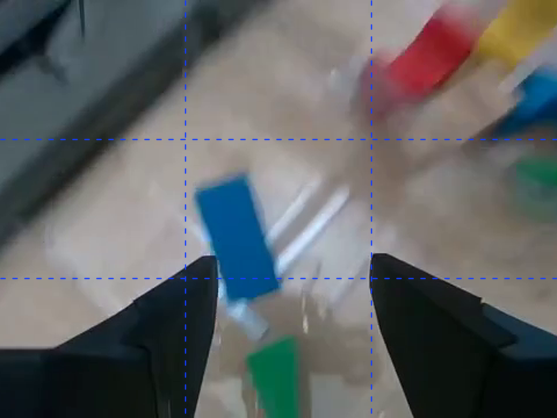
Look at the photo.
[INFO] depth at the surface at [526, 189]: 230 mm
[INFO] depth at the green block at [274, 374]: 183 mm
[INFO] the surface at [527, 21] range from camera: 226 mm
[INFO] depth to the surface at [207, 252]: 219 mm
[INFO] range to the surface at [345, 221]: 224 mm
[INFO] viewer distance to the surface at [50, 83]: 219 mm
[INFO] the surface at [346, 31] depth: 263 mm
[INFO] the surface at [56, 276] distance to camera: 213 mm
